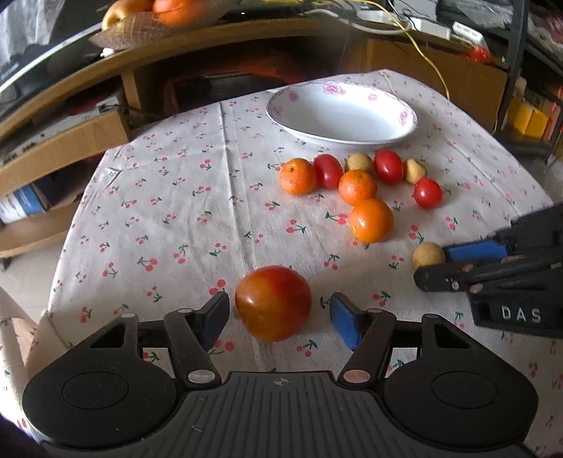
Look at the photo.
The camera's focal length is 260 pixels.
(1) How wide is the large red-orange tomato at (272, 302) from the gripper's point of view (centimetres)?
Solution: About 4.1 cm
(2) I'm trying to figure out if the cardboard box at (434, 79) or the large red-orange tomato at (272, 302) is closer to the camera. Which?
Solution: The large red-orange tomato
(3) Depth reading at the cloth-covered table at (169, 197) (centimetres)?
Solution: About 23.8 cm
